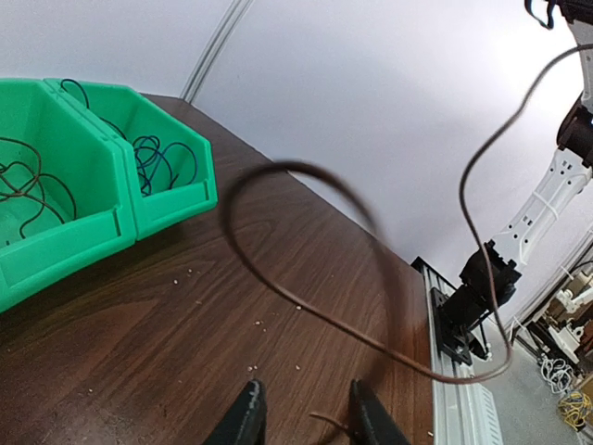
i need the depth for point (111, 221)
Answer in a sentence.

Relative to the camera, point (111, 221) sits at a depth of 18.2 cm.

For the log: distance between point (502, 129) and point (69, 403)? Answer in a sentence.

The vector from point (502, 129) to point (69, 403) has a length of 75.4 cm.

What distance separates point (69, 403) from the camera? Answer in a sentence.

From the look of it, point (69, 403) is 11.3 cm from the camera.

Quick check: how far is point (123, 66) from point (536, 237)? Answer in a sentence.

The Euclidean distance from point (123, 66) to point (536, 237) measures 79.1 cm.

distance from camera to point (502, 129)? Answer in a sentence.

Point (502, 129) is at a depth of 54.3 cm.

